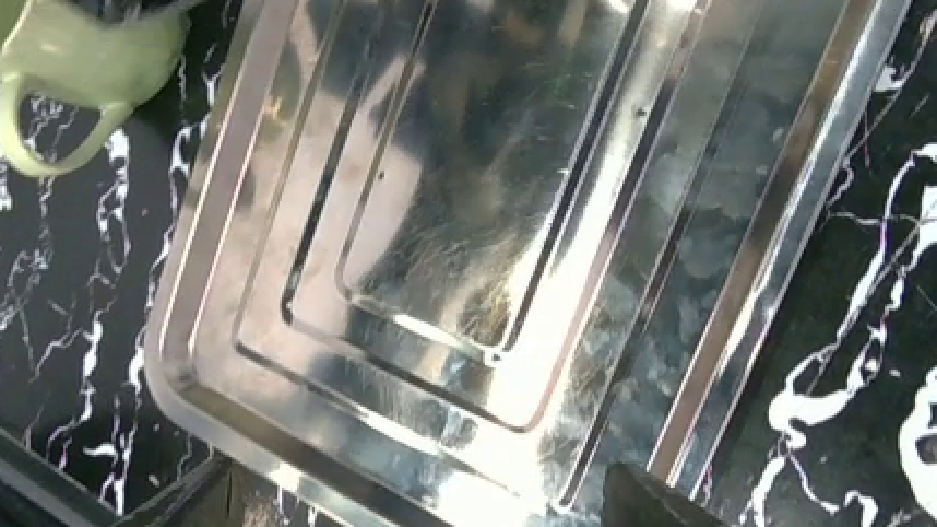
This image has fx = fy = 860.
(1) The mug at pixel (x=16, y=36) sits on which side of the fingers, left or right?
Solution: In this image, the mug at pixel (x=16, y=36) sits on the gripper's left.
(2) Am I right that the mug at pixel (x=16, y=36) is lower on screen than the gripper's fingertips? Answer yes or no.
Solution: No.
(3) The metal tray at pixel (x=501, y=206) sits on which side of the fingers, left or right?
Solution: In this image, the metal tray at pixel (x=501, y=206) sits on the gripper's right.
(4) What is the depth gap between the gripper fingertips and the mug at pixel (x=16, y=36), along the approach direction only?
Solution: Measured along the approach axis, the fingertips are short of the mug at pixel (x=16, y=36) by 23.5 centimetres.
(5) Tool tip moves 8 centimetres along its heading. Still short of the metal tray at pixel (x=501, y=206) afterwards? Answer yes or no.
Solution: yes
